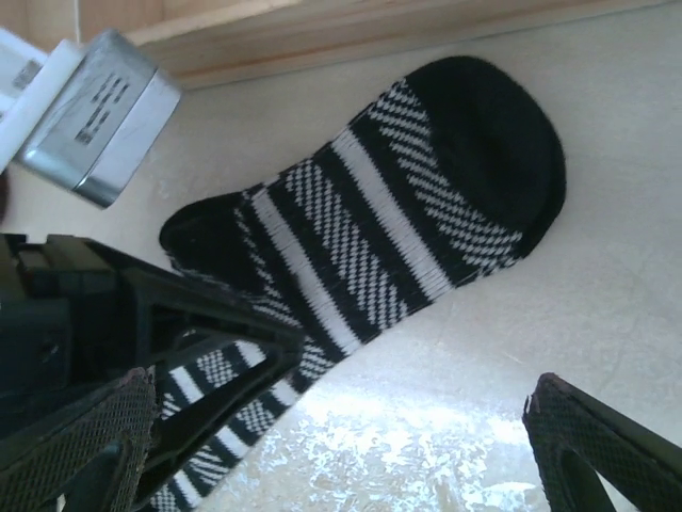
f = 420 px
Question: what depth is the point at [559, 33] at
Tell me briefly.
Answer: That's 6 in.

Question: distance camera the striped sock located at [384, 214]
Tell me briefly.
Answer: Approximately 7 in.

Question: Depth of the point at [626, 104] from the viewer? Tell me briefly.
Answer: Approximately 6 in.

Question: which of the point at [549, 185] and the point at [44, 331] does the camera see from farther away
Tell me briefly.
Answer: The point at [549, 185] lies farther out.

